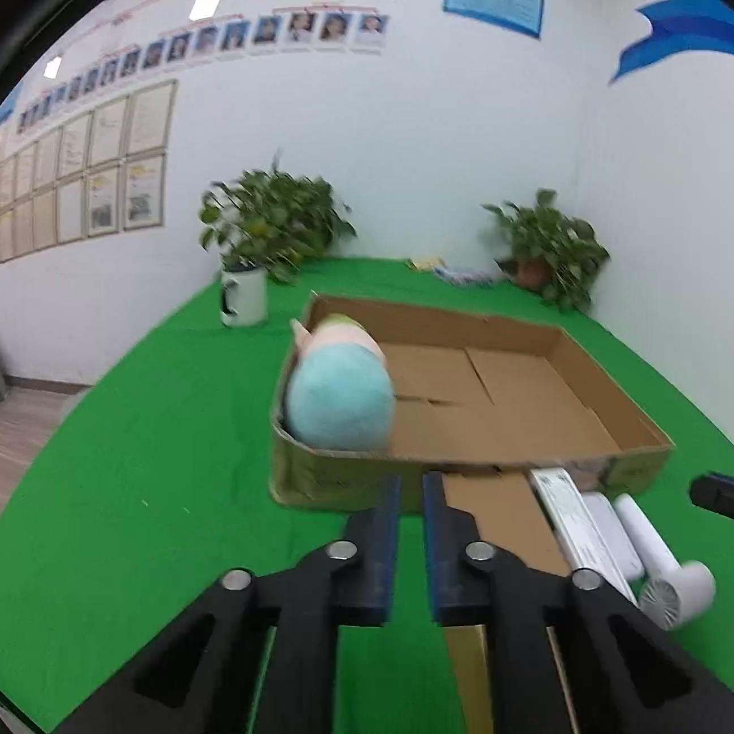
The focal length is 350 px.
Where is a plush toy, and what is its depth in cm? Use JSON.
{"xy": [341, 401], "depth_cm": 30.0}
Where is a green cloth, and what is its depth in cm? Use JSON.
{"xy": [146, 495], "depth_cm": 28.1}
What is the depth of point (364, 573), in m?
0.078
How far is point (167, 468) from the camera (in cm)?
32.0
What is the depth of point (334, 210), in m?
1.164
